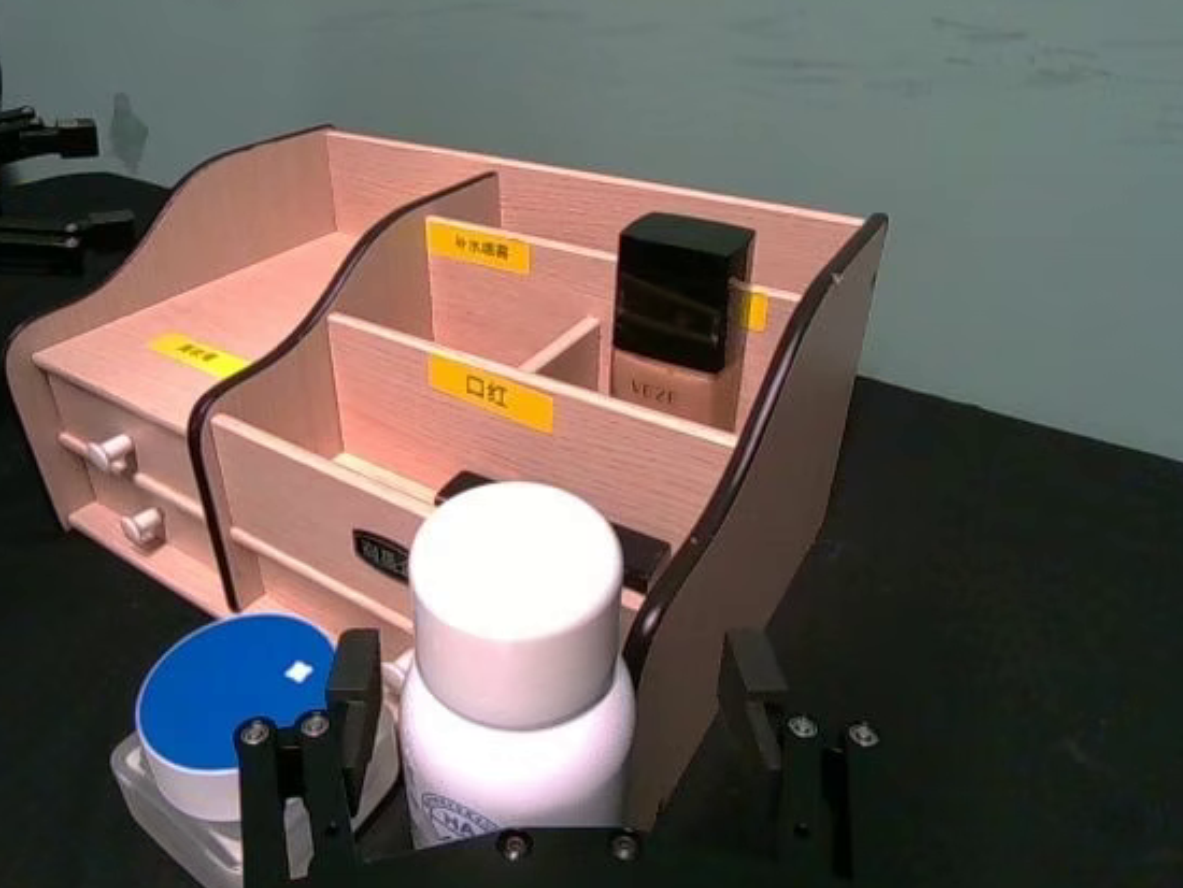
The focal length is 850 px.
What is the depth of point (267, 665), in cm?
23.1
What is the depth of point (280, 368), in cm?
29.8
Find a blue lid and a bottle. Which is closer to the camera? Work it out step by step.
Blue lid: pixel (248, 665), depth ≈ 23.2 cm
Bottle: pixel (515, 708), depth ≈ 13.3 cm
Comparison: 13.3 < 23.2
Closer to the camera: bottle
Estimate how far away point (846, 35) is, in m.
0.423
